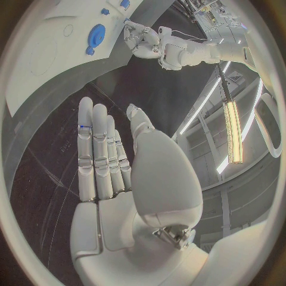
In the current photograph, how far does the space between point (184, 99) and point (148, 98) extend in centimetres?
61.0

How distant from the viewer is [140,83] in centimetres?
92.5

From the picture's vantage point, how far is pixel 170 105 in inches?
44.95

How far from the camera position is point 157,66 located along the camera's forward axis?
848 millimetres

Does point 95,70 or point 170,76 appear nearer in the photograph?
point 95,70

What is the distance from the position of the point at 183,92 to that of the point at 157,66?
0.531 meters

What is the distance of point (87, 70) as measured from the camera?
8.67 inches

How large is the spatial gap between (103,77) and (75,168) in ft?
2.742

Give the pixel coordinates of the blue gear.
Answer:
(95, 38)

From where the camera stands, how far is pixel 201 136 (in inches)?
94.02

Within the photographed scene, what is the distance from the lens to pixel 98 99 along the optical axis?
2.625 feet

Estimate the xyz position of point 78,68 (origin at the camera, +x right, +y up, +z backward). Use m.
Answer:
(-0.197, 0.190, -0.168)

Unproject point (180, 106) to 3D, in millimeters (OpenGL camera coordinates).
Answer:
(660, 475, -1175)

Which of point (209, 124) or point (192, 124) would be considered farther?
point (192, 124)

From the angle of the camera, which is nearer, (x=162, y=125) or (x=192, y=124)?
(x=162, y=125)

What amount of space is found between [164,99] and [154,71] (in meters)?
0.365

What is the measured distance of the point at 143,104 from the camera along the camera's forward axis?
3.492ft

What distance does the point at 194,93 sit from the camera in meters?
1.085
